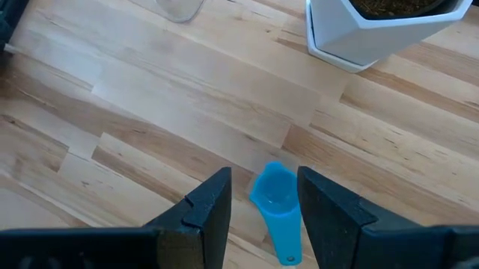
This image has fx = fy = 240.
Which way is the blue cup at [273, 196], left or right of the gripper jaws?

Looks like right.

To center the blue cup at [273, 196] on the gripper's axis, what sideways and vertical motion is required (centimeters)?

It's 2.7 cm right and 13.0 cm down.

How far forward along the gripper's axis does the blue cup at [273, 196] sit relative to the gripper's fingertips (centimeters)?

17.1 cm ahead.

